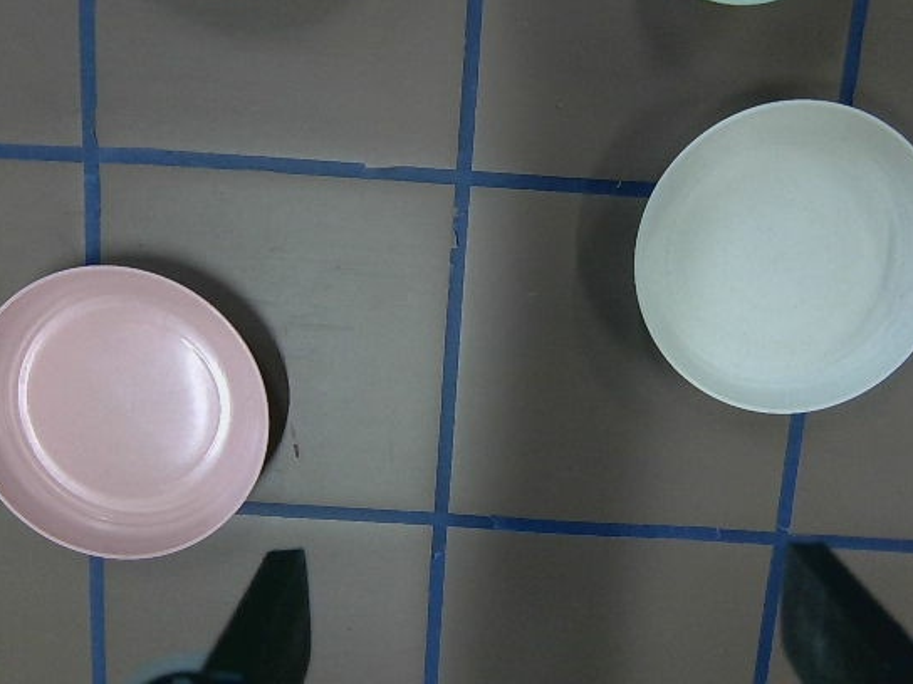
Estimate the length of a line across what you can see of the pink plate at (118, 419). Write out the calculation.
True span ≈ 20.4 cm
Edges: (116, 267), (116, 557)
Apparent span = 557 - 267 = 290 px
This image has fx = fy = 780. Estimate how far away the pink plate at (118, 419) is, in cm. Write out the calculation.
Depth = focal length × true span / apparent span = 780 × 20.4 / 290 = 54.9 cm
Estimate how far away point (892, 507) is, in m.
0.549
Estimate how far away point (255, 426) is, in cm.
53.1
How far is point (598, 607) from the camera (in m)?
0.562
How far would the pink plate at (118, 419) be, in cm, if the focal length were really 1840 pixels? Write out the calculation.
Depth = focal length × true span / apparent span = 1840 × 20.4 / 290 = 129.4 cm
